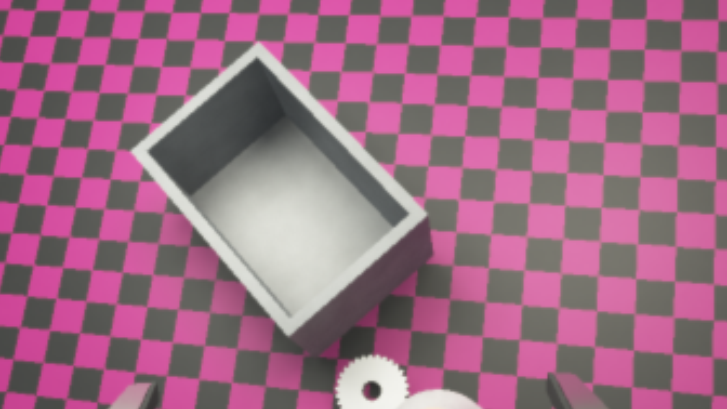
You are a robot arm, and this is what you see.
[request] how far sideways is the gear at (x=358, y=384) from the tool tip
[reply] 0.4 in right
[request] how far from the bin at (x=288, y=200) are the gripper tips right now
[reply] 16.4 in
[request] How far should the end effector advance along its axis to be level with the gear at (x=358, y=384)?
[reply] 11.9 in
